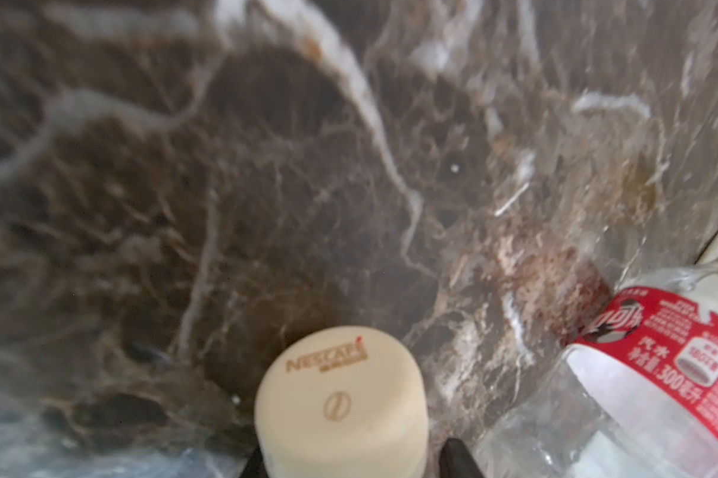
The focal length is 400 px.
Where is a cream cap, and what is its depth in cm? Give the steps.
Position in the image: (339, 411)
Endpoints: (260, 446), (426, 407)
Apparent size = √((426 − 260)² + (446 − 407)²) = 171 px
Actual size ≈ 3.0 cm
Depth = focal length × actual size ÷ apparent size = 400 × 3.0 ÷ 171 = 7.0 cm
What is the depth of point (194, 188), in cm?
6.5
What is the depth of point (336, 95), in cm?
7.0
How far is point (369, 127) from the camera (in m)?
0.076
